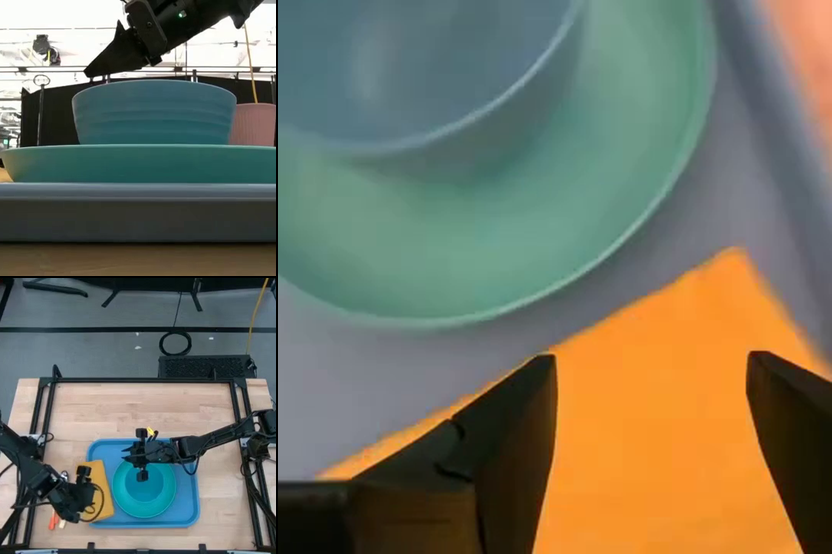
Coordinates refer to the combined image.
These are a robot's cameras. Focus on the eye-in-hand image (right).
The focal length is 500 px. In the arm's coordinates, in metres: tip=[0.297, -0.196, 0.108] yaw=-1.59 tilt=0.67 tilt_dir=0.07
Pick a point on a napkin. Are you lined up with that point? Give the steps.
Napkin: pixel (645, 446)
Going straight down, the gripper lands at: (645, 407)
Gap right in the image ≈ -0.001 m
Gap up in the image ≈ -0.016 m
Image right, in the arm's axes = (cos(yaw), sin(yaw)) = (cos(-1.59), sin(-1.59)) = (-0.019, -1.000)
Image up, in the arm's axes = (-sin(yaw), cos(yaw)) = (1.000, -0.019)
Move = gap right × image right + gap up × image up = -0.001 × (-0.019, -1.000) + (-0.016) × (1.000, -0.019) = (-0.016, 0.001) m
New position = tip + move = (0.297, -0.196) + (-0.016, 0.001) = (0.281, -0.195) m
Length of the move = √((-0.016)² + 0.001²) = 0.016 m
Lined up (within 0.02 m)? 0.016 < 0.02, so yes
